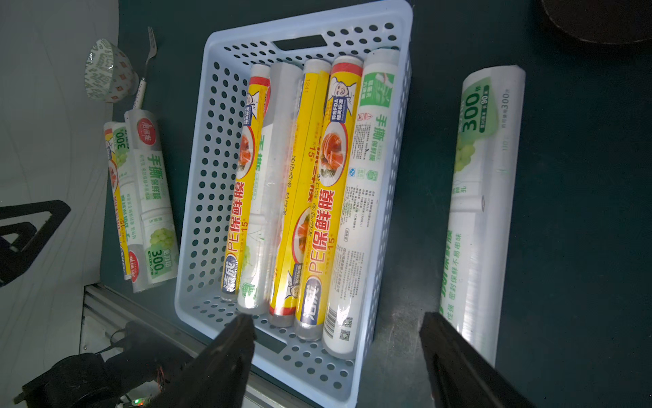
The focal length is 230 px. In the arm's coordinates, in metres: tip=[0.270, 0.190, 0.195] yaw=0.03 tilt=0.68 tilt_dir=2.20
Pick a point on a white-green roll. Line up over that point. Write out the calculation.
White-green roll: at (494, 87)
Where the gripper would land: (402, 261)
Error right in the image ≈ 0.086 m
Error up in the image ≈ 0.150 m
Image right, in the arm's axes = (cos(yaw), sin(yaw)) = (cos(0.03), sin(0.03)) = (1.000, 0.030)
Image up, in the arm's axes = (-sin(yaw), cos(yaw)) = (-0.030, 1.000)
Move = error right × image right + error up × image up = 0.086 × (1.000, 0.030) + 0.150 × (-0.030, 1.000) = (0.081, 0.153) m
Target = tip + move = (0.270, 0.190) + (0.081, 0.153) = (0.351, 0.343) m
Distance to move = √(0.081² + 0.153²) = 0.173 m
Lined up already (within 0.02 m)? 0.173 ≥ 0.02, so no
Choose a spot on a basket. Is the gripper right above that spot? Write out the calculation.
Basket: at (354, 30)
Where the gripper would land: (402, 261)
Error right in the image ≈ -0.031 m
Error up in the image ≈ 0.216 m
Image right, in the arm's axes = (cos(yaw), sin(yaw)) = (cos(0.03), sin(0.03)) = (1.000, 0.030)
Image up, in the arm's axes = (-sin(yaw), cos(yaw)) = (-0.030, 1.000)
Move = error right × image right + error up × image up = -0.031 × (1.000, 0.030) + 0.216 × (-0.030, 1.000) = (-0.037, 0.215) m
Target = tip + move = (0.270, 0.190) + (-0.037, 0.215) = (0.233, 0.405) m
Distance to move = √((-0.037)² + 0.215²) = 0.218 m
Lined up (within 0.02 m)? 0.218 ≥ 0.02, so no
